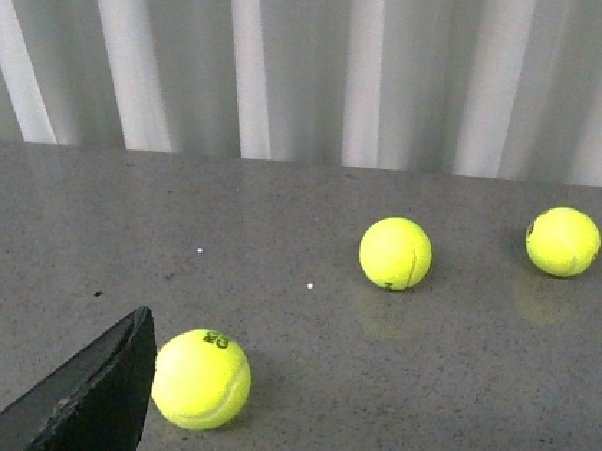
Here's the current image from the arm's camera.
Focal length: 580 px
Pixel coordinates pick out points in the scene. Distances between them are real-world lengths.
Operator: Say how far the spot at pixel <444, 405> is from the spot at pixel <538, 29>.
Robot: Approximately 43.7cm.
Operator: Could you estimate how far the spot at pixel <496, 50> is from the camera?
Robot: That's 64.6cm.
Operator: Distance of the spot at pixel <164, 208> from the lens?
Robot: It's 66.0cm away.
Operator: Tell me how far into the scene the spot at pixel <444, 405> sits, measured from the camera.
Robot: It's 42.8cm away.
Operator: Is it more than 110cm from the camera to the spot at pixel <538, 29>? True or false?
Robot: False
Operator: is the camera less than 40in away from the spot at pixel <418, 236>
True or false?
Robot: True
